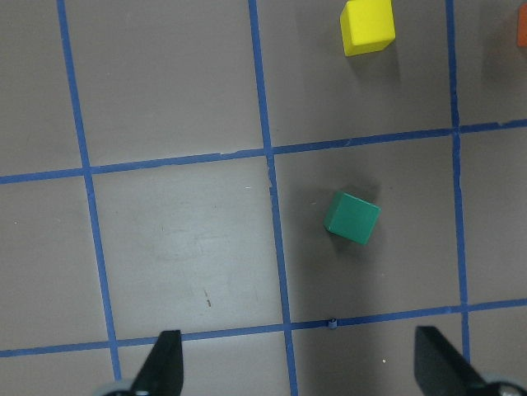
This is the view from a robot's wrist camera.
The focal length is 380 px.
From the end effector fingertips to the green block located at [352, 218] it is 30 cm.
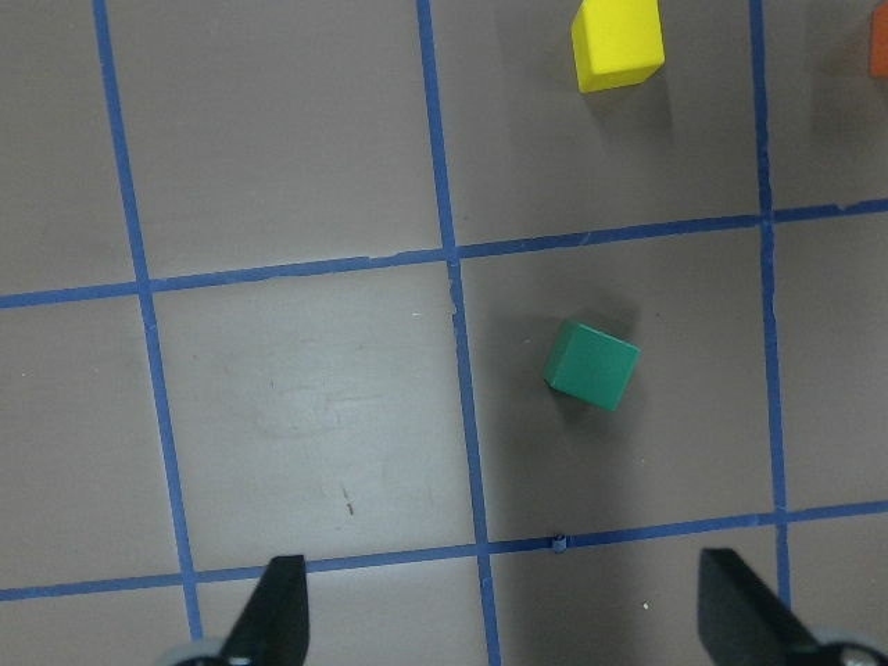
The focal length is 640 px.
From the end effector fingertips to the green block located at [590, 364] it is 30 cm.
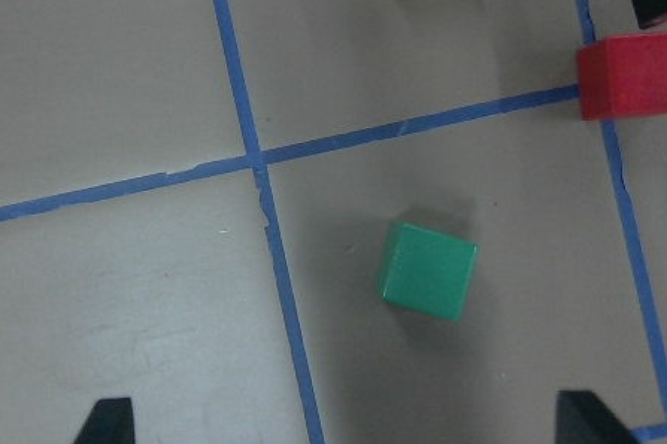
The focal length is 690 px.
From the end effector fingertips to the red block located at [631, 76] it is 35 cm.
